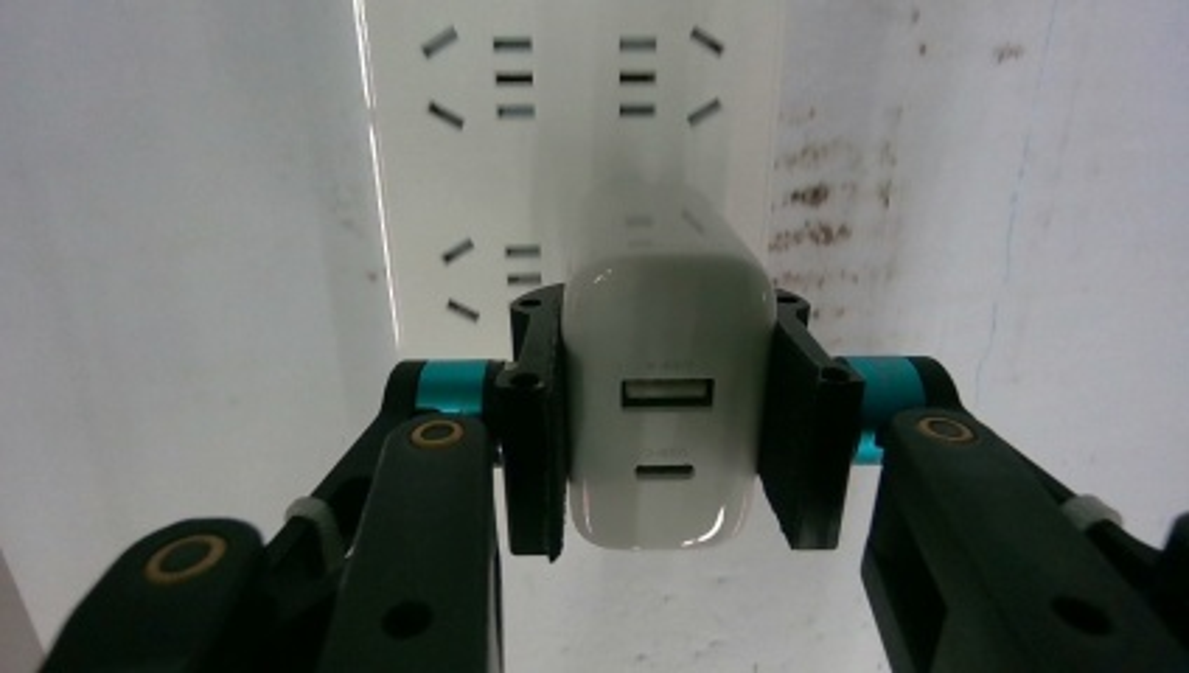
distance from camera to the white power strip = 0.127 m.
